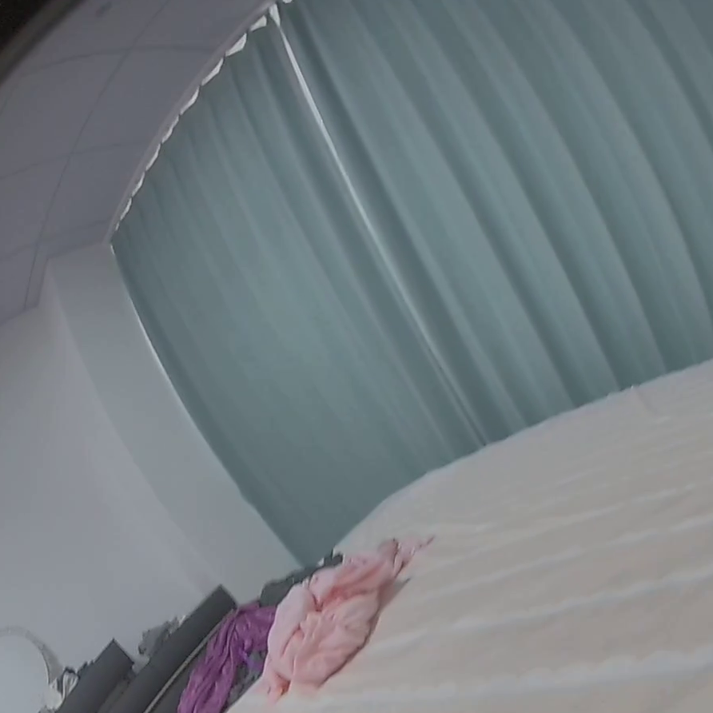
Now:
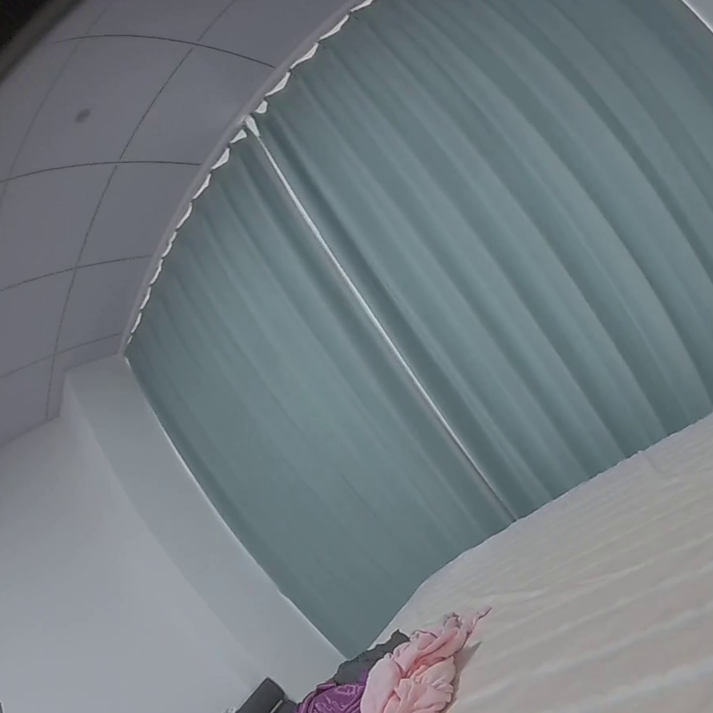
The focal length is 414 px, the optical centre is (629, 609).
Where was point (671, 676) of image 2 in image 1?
[607, 670]
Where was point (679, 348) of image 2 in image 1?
[695, 284]
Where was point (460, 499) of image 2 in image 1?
[433, 417]
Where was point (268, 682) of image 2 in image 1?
[220, 590]
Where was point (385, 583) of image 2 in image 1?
[347, 497]
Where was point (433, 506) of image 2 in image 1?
[404, 420]
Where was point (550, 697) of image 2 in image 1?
[458, 665]
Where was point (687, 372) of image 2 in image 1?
[699, 311]
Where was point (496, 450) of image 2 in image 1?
[479, 366]
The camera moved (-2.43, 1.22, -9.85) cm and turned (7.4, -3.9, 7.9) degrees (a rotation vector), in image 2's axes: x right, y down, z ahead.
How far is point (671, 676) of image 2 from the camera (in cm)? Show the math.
Match in image 1: (607, 670)
Lens distortion: small
Without the rotation = (607, 670) rotated by (-7.4, 3.9, -7.9) degrees = (648, 726)
Parallax in y = 726 - 676 = 50 px
Pixels from centre = 726 - 609 = 117 px
Depth = (focal length * move down - pixels from centre * move ahead) / parallax = (414 * 1.22 - 117 * (-9.85)) / 50 = (505.08 - (-1152.45)) / 50 = 1657.53 / 50 = 33.2 cm
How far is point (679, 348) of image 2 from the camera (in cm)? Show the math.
Match in image 1: (695, 284)
Lens distortion: too large to triangulate
Depth by eye ≈ 132.8 cm
